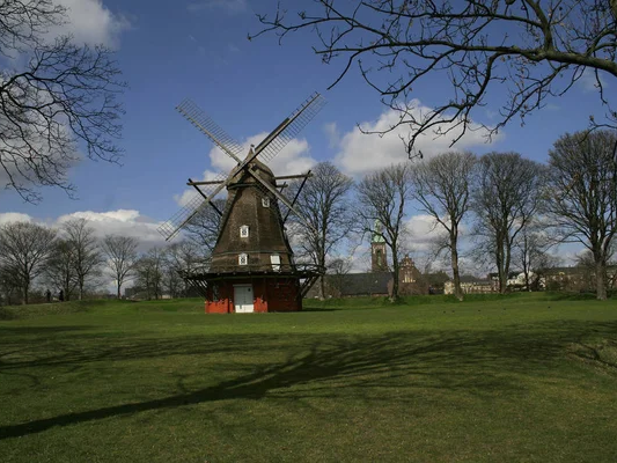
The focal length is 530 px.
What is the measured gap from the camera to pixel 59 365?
1166cm

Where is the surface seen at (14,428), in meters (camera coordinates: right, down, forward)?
(-3.84, 2.58, 6.89)

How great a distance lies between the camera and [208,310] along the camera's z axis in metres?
42.5

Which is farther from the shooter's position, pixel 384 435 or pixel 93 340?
pixel 93 340

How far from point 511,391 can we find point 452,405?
1732 millimetres

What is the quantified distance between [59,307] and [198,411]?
149ft

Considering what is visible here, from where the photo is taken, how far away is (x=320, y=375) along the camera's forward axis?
10.7 metres

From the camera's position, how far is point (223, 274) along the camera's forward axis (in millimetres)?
40224

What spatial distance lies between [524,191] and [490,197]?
127 inches

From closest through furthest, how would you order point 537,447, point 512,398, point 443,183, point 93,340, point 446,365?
point 537,447 < point 512,398 < point 446,365 < point 93,340 < point 443,183

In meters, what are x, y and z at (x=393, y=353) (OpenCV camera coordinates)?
(2.18, 3.15, 13.56)

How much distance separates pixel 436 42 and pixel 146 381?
7.91 m

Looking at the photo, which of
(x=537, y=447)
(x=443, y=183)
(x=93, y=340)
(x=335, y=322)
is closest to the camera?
(x=537, y=447)

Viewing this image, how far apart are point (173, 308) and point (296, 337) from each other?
38293 millimetres

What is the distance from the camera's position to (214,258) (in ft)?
140

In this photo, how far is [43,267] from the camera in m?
75.2

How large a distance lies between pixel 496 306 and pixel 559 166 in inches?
492

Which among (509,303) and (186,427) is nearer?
(186,427)

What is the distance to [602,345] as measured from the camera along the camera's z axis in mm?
14580

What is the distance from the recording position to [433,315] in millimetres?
27916

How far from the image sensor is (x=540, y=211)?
4467 cm

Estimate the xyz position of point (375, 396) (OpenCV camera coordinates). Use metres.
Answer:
(1.14, 2.81, 8.94)

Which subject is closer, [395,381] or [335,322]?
[395,381]
